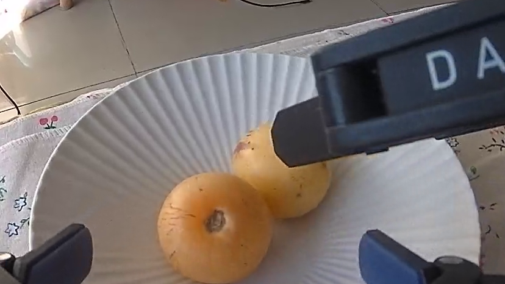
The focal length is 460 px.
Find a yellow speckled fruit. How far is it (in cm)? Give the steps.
Location: (289, 184)
Endpoints: (247, 133), (316, 207)
Apparent size = sqrt((316 - 247)^2 + (207 - 133)^2) = 101 px
True size ≈ 5.0 cm
Distance = focal length * true size / apparent size = 460 * 5.0 / 101 = 22.8 cm
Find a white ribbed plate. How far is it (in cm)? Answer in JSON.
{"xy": [118, 138], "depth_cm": 24.1}
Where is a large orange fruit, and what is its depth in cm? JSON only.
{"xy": [216, 228], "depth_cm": 18.8}
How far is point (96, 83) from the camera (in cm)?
83.9
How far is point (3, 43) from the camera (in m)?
0.940
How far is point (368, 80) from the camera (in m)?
0.081
